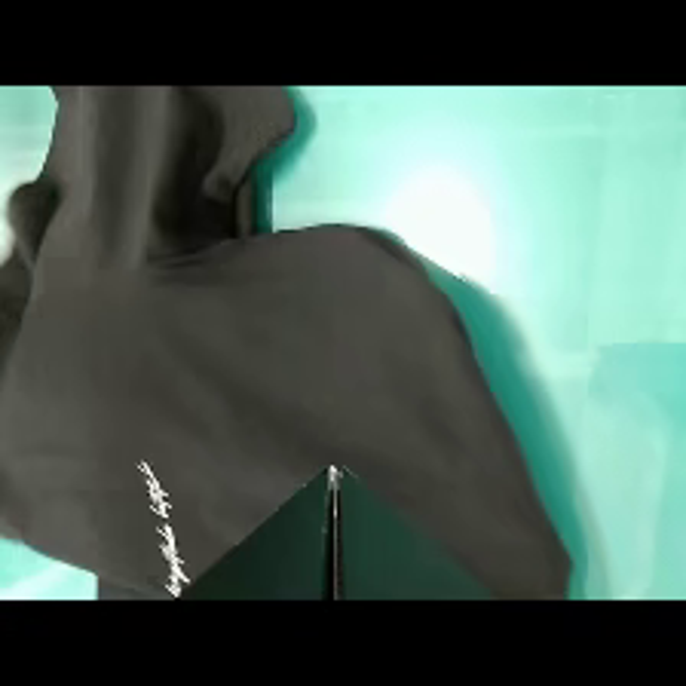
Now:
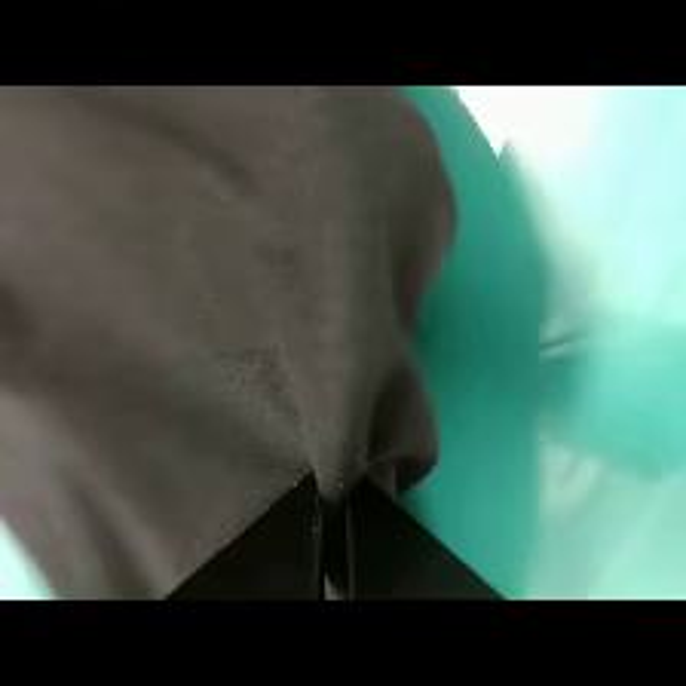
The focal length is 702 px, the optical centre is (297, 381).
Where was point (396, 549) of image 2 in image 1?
on the gripper
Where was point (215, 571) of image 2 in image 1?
on the gripper
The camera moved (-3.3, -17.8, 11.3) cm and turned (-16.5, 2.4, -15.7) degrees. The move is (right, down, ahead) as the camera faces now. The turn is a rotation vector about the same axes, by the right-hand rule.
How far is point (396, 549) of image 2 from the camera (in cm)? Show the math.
In image 1: it moves with the camera, so can't triangulate
Depth by eye ~ 14.1 cm
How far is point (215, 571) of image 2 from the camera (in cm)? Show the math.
In image 1: it moves with the camera, so can't triangulate
Depth by eye ~ 13.6 cm
